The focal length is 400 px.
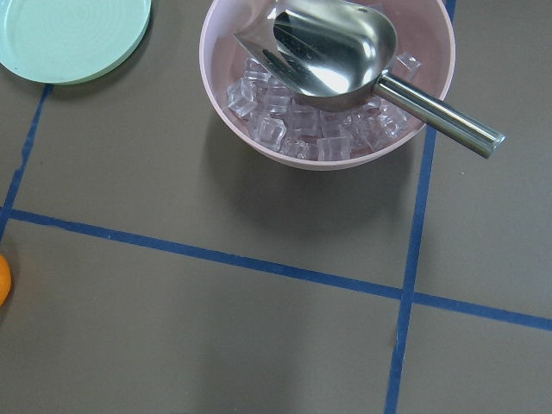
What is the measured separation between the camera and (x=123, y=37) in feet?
1.400

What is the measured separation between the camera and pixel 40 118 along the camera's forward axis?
41.8cm

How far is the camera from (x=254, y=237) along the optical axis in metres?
0.380

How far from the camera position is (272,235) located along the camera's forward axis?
1.245ft

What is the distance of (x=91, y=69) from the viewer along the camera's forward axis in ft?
1.378

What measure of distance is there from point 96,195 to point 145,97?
113 millimetres

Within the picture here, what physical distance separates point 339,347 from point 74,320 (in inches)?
9.73

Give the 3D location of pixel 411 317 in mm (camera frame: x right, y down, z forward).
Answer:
(121, 101, 357)

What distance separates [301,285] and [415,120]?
174mm

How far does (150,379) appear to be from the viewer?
360mm

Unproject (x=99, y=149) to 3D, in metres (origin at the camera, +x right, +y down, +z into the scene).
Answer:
(-0.181, -0.057, 0.407)

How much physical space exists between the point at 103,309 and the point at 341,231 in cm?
23.5

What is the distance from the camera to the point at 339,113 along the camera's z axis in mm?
339

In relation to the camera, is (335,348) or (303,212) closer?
(335,348)

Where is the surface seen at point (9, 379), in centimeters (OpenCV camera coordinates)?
(-24.8, 16.1, 36.6)

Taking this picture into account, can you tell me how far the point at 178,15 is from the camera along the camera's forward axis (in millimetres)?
434

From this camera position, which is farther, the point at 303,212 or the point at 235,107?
the point at 303,212

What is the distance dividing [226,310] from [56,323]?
16.1 centimetres

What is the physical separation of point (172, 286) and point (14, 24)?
344mm

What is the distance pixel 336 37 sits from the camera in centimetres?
32.3

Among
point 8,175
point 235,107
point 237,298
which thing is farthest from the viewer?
point 8,175

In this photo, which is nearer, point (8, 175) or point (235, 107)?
point (235, 107)

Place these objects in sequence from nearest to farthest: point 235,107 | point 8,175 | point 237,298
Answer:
point 235,107
point 237,298
point 8,175
